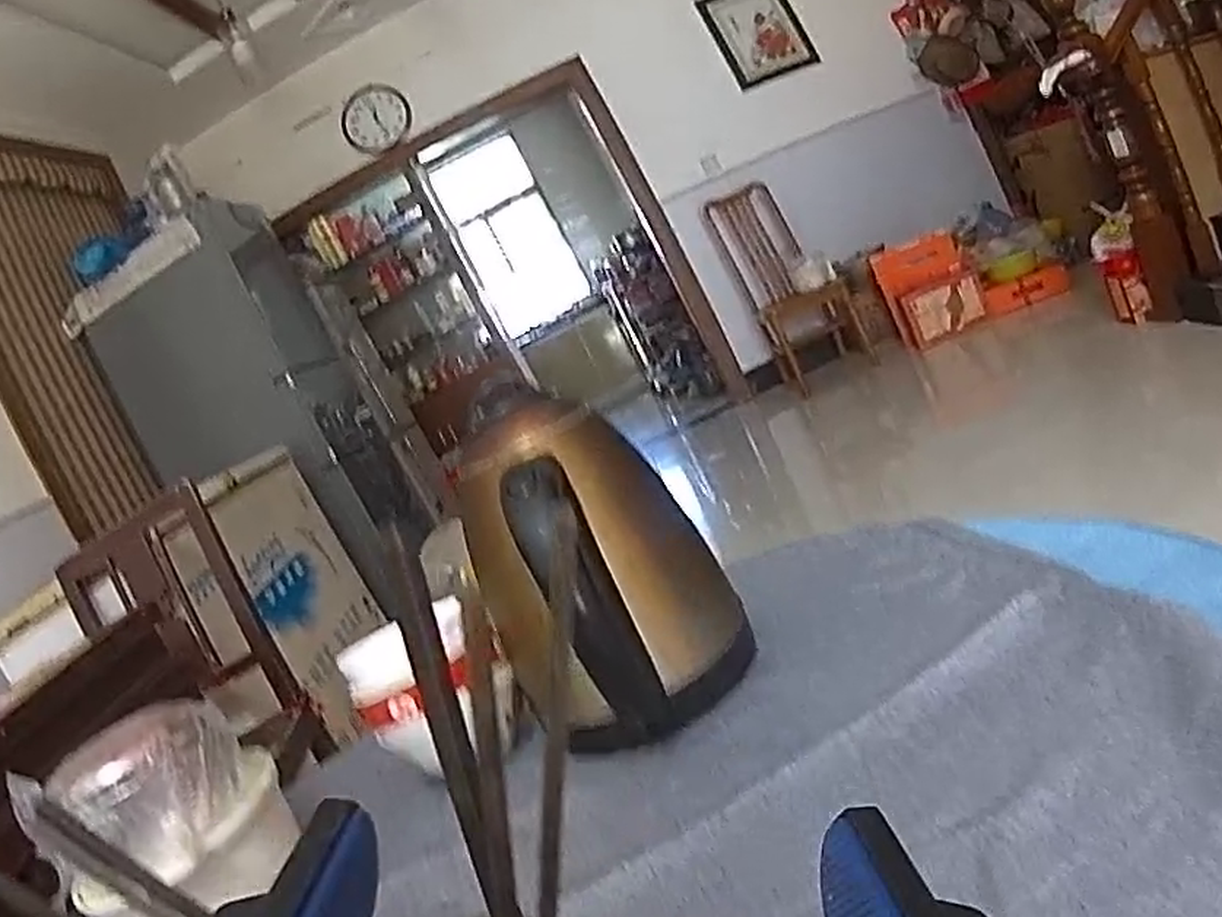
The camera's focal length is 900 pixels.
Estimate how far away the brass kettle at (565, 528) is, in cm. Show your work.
Physical size ≈ 23.6 cm
Edge pixels: (489, 397), (681, 728)
Size in the image = √((681 - 489)² + (728 - 397)²) = 383 px
Distance from the camera = focal length · physical size / size in the image = 900 · 23.6 / 383 = 55.5 cm
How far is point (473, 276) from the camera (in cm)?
458.0
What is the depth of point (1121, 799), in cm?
30.8
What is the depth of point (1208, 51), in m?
2.16
